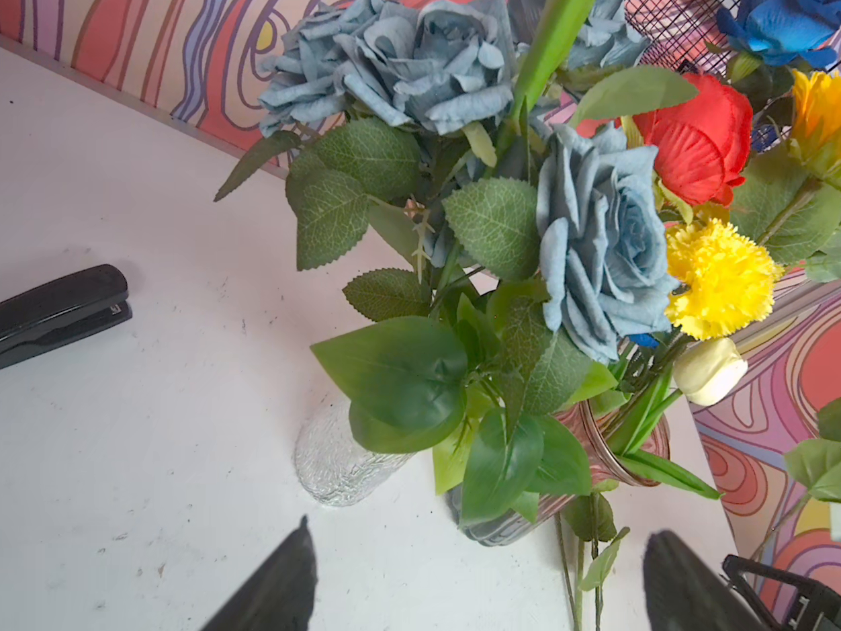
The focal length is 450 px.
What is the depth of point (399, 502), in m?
0.44
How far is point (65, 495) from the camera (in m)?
0.31
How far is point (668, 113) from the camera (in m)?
0.26
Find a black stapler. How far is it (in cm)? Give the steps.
Pixel: (78, 304)
Opposite edges: (29, 290), (51, 349)
Span in pixels = sqrt((51 - 29)**2 + (349 - 290)**2) = 63 px
Actual span ~ 4.4 cm
Distance from the camera = focal length * actual span / span in pixels = 450 * 4.4 / 63 = 31.4 cm
